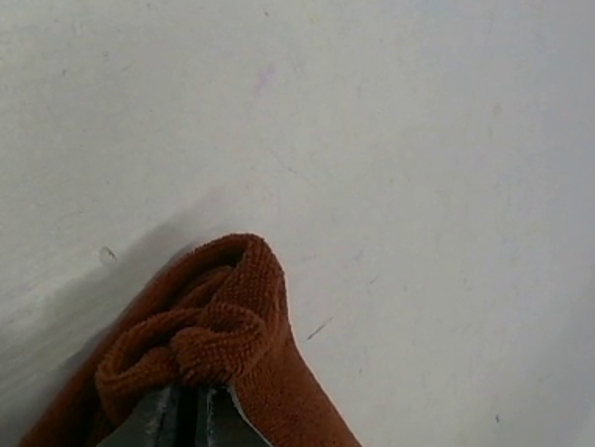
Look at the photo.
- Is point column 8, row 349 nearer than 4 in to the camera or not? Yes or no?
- no
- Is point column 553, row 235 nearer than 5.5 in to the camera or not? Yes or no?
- no
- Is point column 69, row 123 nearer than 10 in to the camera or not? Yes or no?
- yes
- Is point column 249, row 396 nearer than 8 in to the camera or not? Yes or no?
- yes
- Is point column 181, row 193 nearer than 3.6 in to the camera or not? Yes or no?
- no
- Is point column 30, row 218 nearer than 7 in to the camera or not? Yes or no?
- yes
